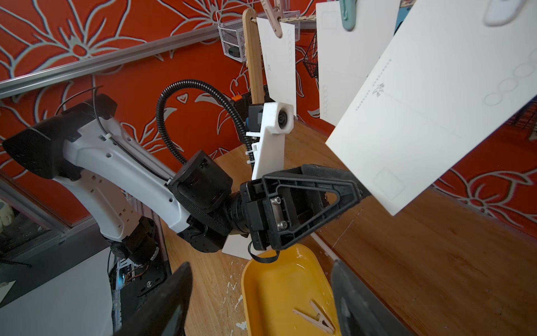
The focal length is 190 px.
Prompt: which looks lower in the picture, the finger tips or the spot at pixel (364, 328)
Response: The spot at pixel (364, 328) is lower in the picture.

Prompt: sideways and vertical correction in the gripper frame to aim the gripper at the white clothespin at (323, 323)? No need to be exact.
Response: It's 0.12 meters to the right and 0.33 meters down in the gripper's frame.

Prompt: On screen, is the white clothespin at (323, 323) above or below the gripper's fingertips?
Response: The white clothespin at (323, 323) appears below the gripper's fingertips in the camera image.

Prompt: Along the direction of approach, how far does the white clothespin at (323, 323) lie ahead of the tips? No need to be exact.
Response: 0.14 meters forward.

